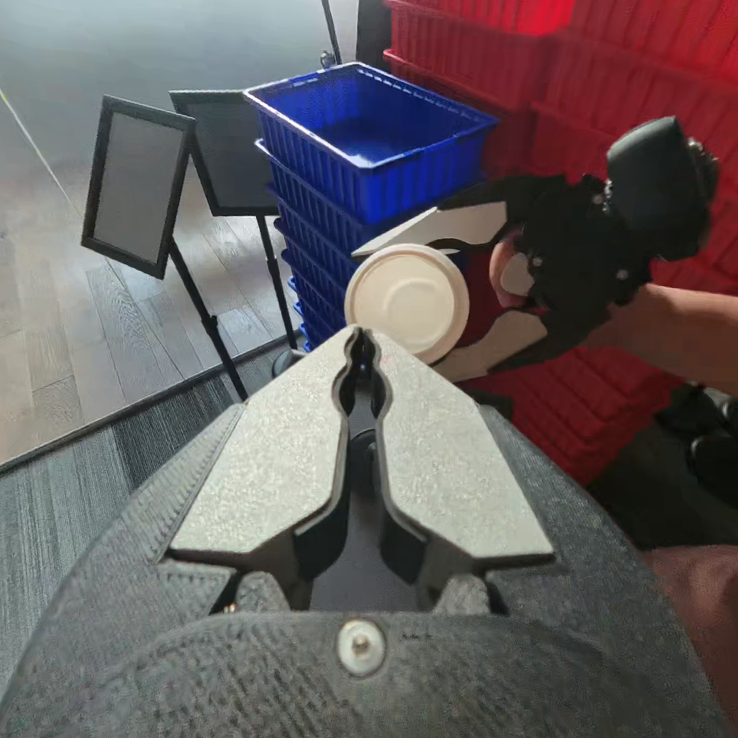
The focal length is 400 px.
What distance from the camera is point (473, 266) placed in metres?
0.914

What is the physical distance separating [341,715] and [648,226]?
0.180 metres

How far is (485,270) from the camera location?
0.885 m

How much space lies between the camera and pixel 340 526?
0.075 m

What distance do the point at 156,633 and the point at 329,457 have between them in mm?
39

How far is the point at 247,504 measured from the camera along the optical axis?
72mm

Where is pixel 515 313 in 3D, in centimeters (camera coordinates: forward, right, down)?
(23.7, 8.7, -3.3)

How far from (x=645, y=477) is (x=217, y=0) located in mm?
1933

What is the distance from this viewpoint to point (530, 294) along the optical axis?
0.774ft

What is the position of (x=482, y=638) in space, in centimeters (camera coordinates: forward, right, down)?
(5.1, 1.4, 3.4)

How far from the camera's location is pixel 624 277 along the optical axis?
219 millimetres

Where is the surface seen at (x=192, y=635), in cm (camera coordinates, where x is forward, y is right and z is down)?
(5.1, -2.2, 3.4)

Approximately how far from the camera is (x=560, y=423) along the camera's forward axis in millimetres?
934

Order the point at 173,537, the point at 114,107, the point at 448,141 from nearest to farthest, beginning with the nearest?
the point at 173,537, the point at 448,141, the point at 114,107

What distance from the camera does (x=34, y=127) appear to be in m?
0.947

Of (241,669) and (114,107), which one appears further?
(114,107)

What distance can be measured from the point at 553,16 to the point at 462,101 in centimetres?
20.3

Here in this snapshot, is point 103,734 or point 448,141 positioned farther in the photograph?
point 448,141

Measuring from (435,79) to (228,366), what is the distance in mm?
958

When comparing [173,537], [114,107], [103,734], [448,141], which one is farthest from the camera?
[114,107]

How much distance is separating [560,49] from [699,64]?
0.663 ft

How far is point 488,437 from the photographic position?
8.7cm
